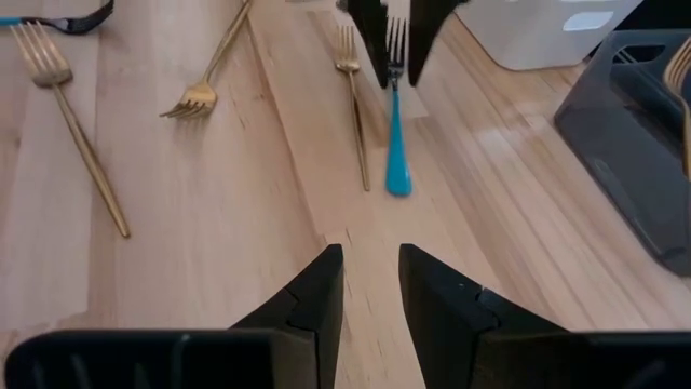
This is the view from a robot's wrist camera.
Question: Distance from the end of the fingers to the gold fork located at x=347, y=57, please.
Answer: 0.288 m.

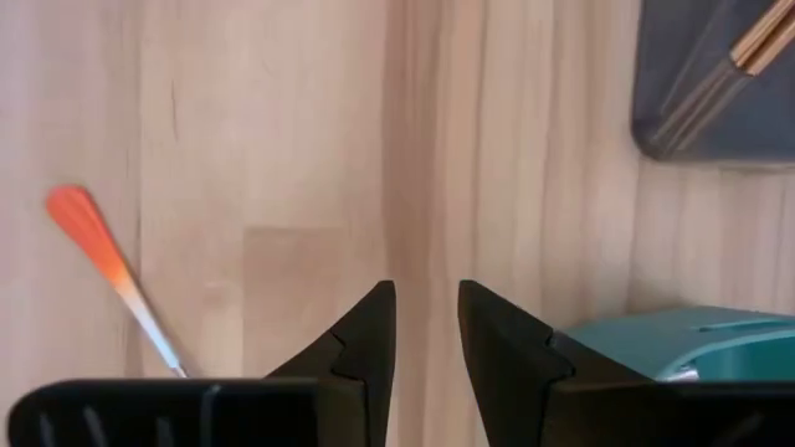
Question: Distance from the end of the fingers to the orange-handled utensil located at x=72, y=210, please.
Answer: 0.172 m.

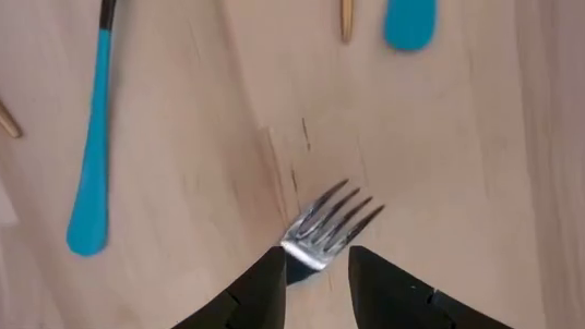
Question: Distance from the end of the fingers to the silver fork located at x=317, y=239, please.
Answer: 0.059 m.

